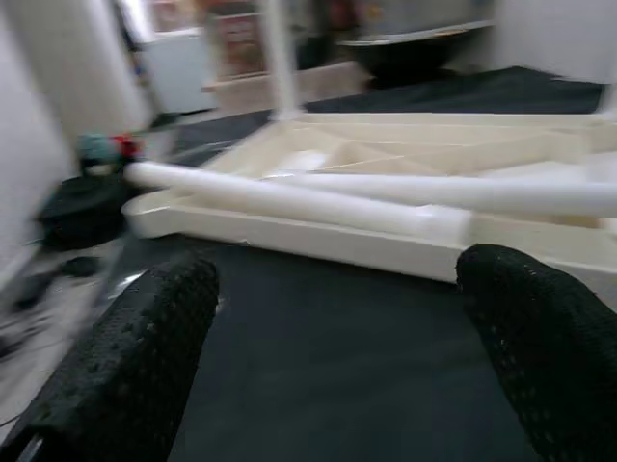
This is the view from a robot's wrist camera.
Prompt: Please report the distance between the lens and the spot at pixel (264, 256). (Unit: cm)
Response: 37 cm

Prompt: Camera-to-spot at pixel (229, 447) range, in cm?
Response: 22 cm

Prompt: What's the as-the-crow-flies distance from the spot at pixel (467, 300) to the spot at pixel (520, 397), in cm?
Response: 3 cm

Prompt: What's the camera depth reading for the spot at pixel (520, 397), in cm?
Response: 8 cm

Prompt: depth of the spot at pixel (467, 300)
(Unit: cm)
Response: 10 cm

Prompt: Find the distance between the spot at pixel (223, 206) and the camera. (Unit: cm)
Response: 38 cm

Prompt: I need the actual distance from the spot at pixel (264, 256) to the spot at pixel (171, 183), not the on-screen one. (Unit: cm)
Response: 13 cm

